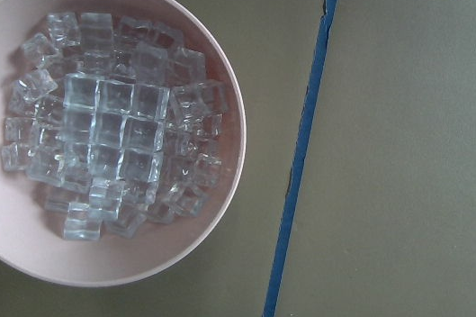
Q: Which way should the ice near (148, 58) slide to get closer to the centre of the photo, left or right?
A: right
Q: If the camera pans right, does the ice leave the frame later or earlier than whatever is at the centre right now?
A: earlier
